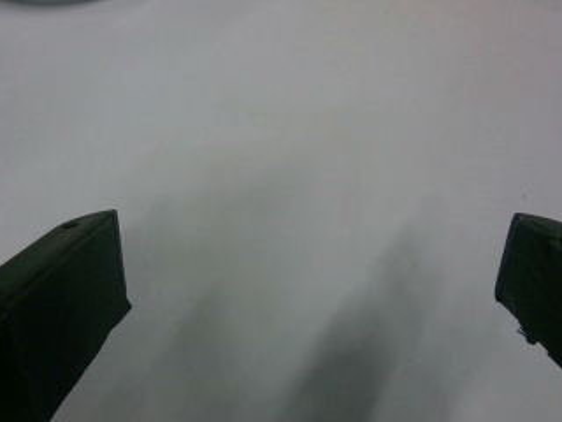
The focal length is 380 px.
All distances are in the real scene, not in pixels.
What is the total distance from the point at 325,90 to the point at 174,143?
0.073 m

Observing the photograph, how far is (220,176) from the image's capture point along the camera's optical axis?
14.8 cm

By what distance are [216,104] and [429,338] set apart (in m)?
0.123

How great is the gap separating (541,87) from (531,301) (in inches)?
6.19

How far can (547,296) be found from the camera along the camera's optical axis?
77mm

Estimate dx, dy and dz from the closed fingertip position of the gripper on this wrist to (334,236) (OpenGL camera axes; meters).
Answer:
(0.012, -0.002, -0.029)

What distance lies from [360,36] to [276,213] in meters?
0.112

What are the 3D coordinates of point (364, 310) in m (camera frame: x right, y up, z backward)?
(0.028, -0.034, -0.131)

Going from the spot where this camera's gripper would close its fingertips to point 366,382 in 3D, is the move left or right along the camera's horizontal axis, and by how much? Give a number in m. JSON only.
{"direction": "right", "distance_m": 0.019}

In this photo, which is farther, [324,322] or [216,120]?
[216,120]

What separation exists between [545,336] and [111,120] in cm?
15.8

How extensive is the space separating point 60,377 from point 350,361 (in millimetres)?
85

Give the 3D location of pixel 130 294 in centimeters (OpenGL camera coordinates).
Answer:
(-5.0, -2.8, -12.4)

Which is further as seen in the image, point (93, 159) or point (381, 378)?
point (93, 159)

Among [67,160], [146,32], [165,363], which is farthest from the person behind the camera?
[146,32]

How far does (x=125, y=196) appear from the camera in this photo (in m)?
0.140

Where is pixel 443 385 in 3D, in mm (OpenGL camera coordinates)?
(52, -56, -123)

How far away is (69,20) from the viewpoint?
7.01 inches

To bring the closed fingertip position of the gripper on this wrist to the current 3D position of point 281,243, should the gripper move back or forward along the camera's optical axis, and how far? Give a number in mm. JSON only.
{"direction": "forward", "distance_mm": 25}

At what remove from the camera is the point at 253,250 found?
136mm

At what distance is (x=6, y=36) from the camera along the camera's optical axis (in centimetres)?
16.9

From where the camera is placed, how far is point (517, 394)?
124 millimetres

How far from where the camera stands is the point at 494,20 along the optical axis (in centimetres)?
21.2

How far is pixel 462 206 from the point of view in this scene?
0.154 metres

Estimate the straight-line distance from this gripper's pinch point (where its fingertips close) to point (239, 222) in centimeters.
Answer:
3.5

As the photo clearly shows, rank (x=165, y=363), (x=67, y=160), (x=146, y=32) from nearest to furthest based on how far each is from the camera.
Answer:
(x=165, y=363), (x=67, y=160), (x=146, y=32)
